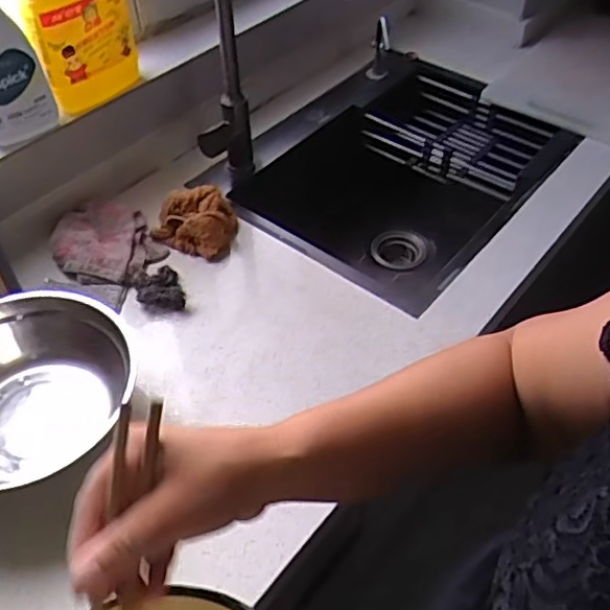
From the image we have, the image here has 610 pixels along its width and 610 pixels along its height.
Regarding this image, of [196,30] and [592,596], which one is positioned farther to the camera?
[196,30]

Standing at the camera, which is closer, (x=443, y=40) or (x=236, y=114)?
(x=236, y=114)

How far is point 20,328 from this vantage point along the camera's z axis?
0.805 m

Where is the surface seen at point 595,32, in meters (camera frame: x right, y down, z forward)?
(0.548, -0.513, 1.208)

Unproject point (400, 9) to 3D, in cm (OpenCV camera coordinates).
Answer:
(19.1, -59.0, 128.1)

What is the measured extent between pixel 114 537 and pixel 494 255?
748 millimetres

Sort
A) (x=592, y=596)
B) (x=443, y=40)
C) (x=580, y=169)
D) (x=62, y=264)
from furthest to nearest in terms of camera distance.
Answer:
(x=443, y=40) → (x=580, y=169) → (x=62, y=264) → (x=592, y=596)

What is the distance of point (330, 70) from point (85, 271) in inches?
24.94

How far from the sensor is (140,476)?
1.118ft

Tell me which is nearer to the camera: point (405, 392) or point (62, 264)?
point (405, 392)

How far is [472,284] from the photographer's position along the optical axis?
0.908m

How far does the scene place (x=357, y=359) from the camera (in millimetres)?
838

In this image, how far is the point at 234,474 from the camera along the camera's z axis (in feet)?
1.123

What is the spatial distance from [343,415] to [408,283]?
2.732ft

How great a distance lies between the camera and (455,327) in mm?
868

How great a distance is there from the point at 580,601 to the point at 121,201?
967 millimetres

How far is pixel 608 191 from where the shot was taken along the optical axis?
103.3 cm

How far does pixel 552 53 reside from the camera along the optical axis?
1214 millimetres

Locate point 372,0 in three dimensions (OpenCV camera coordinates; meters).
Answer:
(0.128, -0.580, 1.221)

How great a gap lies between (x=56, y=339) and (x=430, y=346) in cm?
48.1

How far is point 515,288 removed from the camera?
0.919 meters

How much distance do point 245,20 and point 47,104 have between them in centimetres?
44.8

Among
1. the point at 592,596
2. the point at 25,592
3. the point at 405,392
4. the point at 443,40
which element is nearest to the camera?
the point at 592,596
